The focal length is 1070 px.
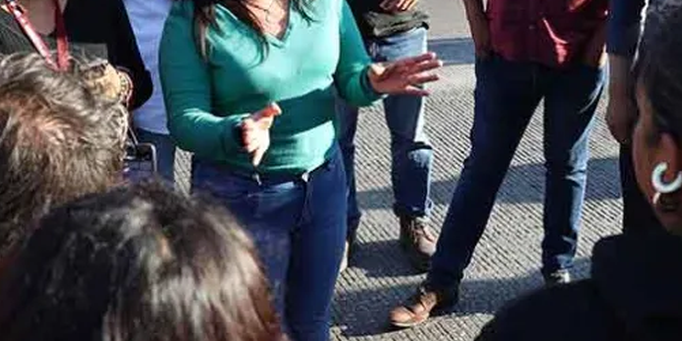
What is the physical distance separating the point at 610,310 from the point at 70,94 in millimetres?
924

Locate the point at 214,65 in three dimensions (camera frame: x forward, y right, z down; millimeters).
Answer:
(2992, -344, -291)

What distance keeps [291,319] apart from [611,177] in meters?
2.41

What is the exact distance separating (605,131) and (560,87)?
190cm

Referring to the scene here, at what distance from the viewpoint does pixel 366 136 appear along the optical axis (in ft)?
18.8

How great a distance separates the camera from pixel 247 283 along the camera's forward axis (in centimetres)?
132

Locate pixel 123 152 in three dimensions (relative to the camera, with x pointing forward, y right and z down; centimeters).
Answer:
(184, -36, -3)

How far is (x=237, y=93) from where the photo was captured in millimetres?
3018

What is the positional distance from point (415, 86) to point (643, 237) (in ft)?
5.56

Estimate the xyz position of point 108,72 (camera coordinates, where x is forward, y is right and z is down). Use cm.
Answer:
(238, -50, -21)

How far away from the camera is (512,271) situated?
4343 millimetres

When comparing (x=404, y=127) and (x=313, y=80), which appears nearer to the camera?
(x=313, y=80)

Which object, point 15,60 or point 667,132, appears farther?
point 15,60

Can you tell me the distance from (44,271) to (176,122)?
1720 millimetres

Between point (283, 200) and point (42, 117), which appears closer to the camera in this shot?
point (42, 117)

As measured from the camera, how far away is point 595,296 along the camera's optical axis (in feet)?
4.57

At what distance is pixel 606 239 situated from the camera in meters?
1.41

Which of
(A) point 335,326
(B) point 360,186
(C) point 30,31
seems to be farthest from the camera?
(B) point 360,186

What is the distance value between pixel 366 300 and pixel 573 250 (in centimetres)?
83

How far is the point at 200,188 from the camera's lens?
3.09 meters

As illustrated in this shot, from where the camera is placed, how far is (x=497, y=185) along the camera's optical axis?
401 centimetres

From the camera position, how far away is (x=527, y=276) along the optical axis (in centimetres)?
431

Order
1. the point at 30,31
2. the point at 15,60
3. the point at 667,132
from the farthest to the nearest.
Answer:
the point at 30,31, the point at 15,60, the point at 667,132
